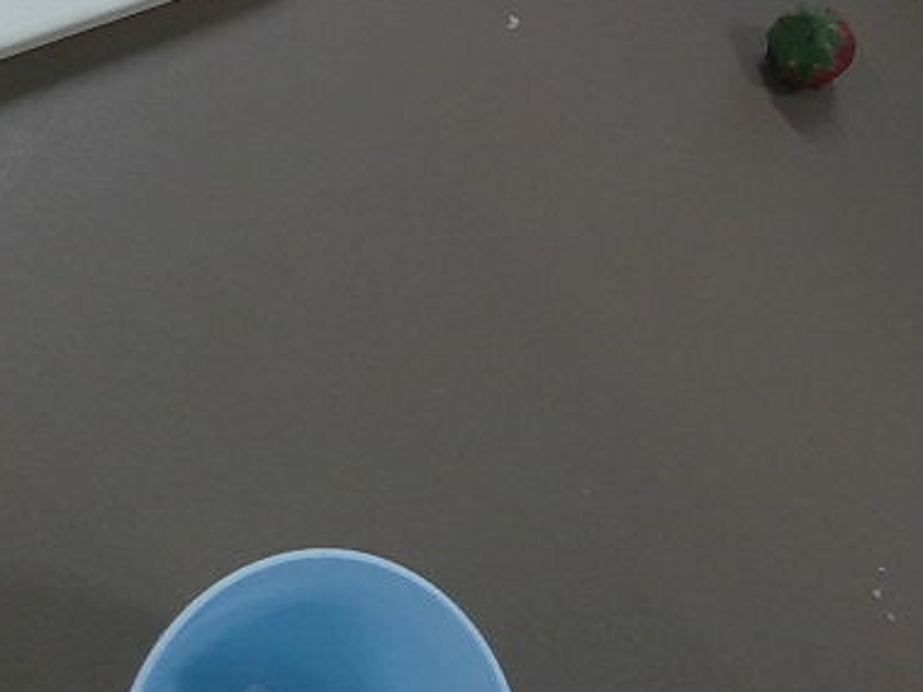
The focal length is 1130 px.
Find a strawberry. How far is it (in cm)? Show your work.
Pixel: (812, 42)
Edge pixels: (812, 8), (812, 86)
Size in pixels = 86 - 8 = 78 px
Physical size: about 2.9 cm
Distance = focal length * physical size / size in pixels = 1130 * 2.9 / 78 = 42.0 cm
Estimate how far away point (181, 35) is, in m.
0.36
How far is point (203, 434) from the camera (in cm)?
30.5
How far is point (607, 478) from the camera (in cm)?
34.1
